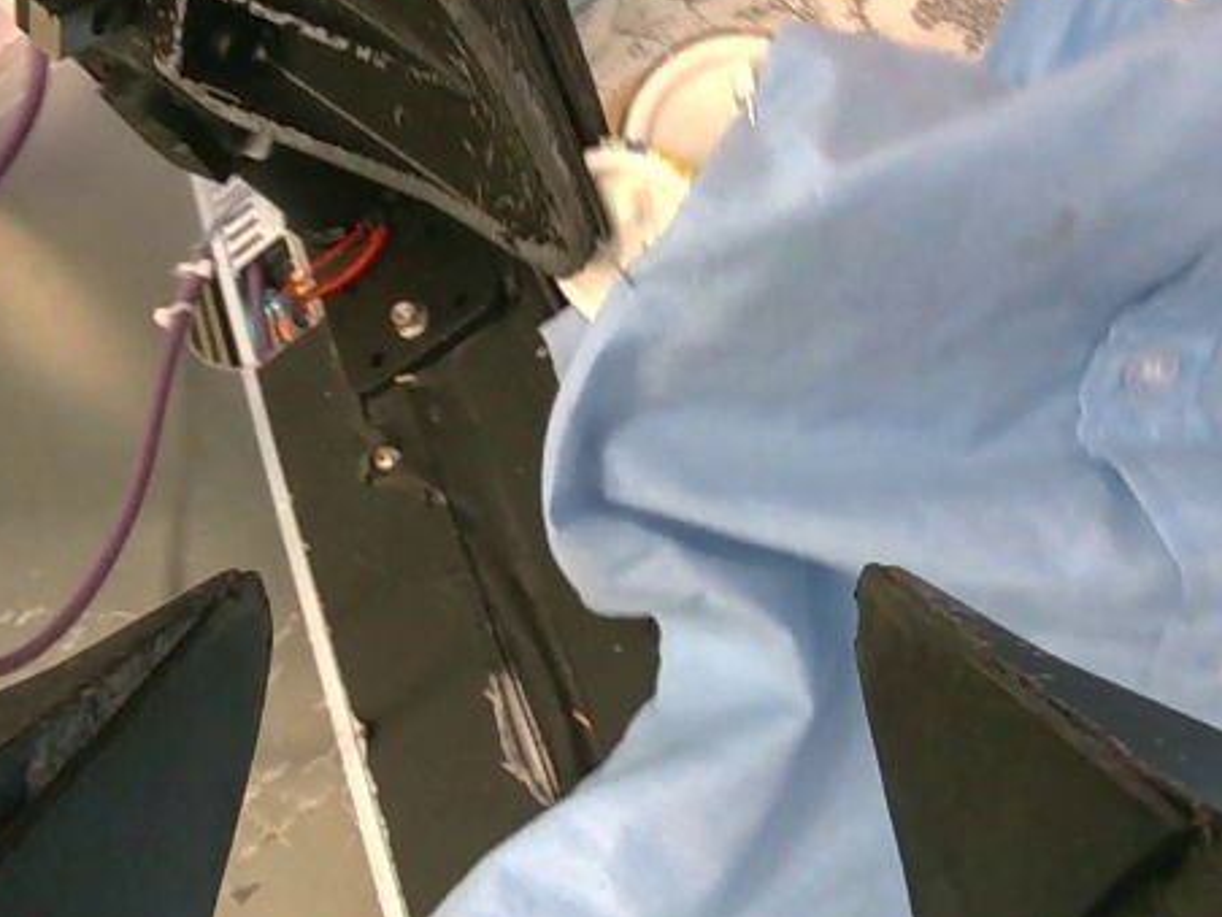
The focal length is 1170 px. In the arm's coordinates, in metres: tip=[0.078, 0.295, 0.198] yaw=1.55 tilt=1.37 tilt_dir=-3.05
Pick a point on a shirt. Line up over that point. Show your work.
Shirt: pixel (1163, 325)
Where the gripper would land: (921, 810)
Error right in the picture ≈ 0.078 m
Error up in the picture ≈ 0.083 m
Picture right, in the arm's axes = (cos(yaw), sin(yaw)) = (cos(1.55), sin(1.55)) = (0.021, 1.000)
Picture up, in the arm's axes = (-sin(yaw), cos(yaw)) = (-1.000, 0.021)
Move = error right * picture right + error up * picture up = 0.078 * (0.021, 1.000) + 0.083 * (-1.000, 0.021) = (-0.081, 0.080) m
New position = tip + move = (0.078, 0.295) + (-0.081, 0.080) = (-0.003, 0.375) m
Length of the move = sqrt((-0.081)^2 + 0.080^2) = 0.114 m
Lined up before the move (within 0.02 m)? 0.114 >= 0.02, so no
